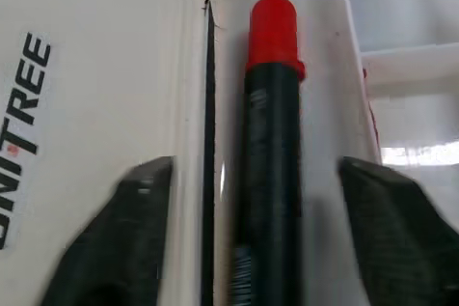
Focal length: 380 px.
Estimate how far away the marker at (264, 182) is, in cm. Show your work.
Real size ≈ 1.6 cm
Edges: (239, 182), (300, 183)
Apparent size = √((300 - 239)² + (183 - 182)²) = 61 px
Depth = focal length · real size / apparent size = 380 · 1.6 / 61 = 10.0 cm
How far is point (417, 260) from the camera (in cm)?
6.4
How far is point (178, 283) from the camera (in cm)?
9.5
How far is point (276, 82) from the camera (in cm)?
11.0
